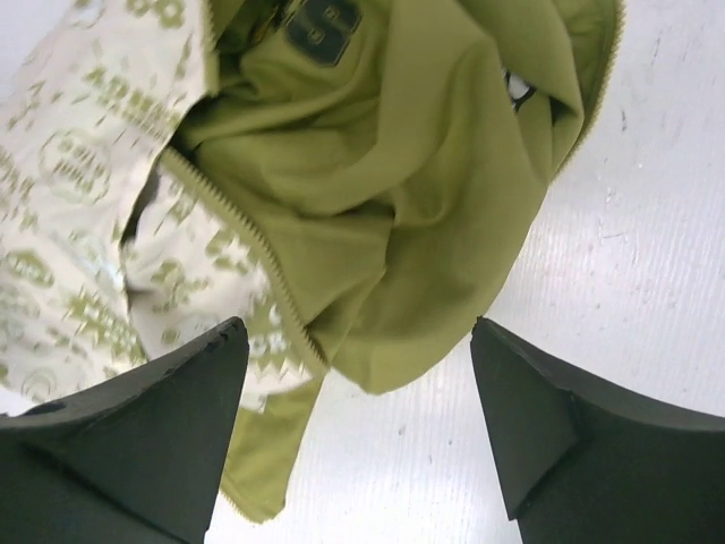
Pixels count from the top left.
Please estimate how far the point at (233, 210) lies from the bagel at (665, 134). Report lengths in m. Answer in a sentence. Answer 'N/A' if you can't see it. N/A
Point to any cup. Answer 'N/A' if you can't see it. N/A
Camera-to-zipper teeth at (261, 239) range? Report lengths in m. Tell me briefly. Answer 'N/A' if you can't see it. About 0.225 meters from the camera.
